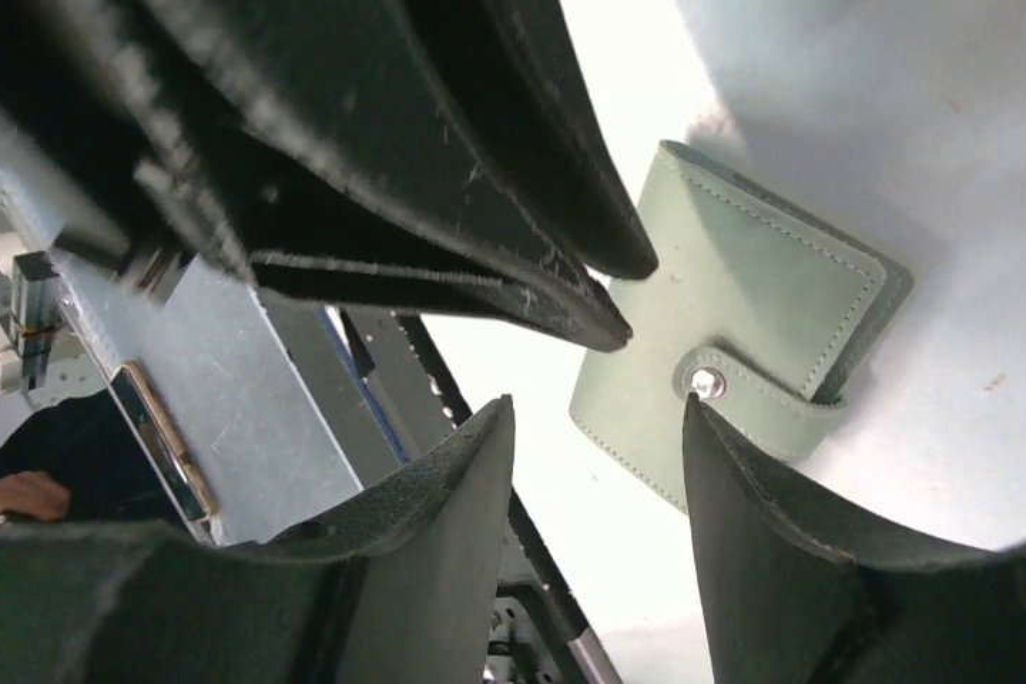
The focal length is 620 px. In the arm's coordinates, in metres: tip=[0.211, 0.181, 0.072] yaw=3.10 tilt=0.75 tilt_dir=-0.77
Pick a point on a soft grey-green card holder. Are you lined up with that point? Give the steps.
Soft grey-green card holder: at (760, 312)
Where the gripper would land, going straight down: (683, 349)
Error right in the picture ~ 0.021 m
Error up in the picture ~ 0.016 m
Picture right, in the arm's axes = (cos(yaw), sin(yaw)) = (cos(3.10), sin(3.10)) = (-0.999, 0.042)
Picture up, in the arm's axes = (-sin(yaw), cos(yaw)) = (-0.042, -0.999)
Move = error right * picture right + error up * picture up = 0.021 * (-0.999, 0.042) + 0.016 * (-0.042, -0.999) = (-0.022, -0.015) m
Goal = tip + move = (0.211, 0.181) + (-0.022, -0.015) = (0.189, 0.166) m
Distance to move = sqrt((-0.022)**2 + (-0.015)**2) = 0.027 m
Lined up (within 0.02 m)? 0.027 >= 0.02, so no
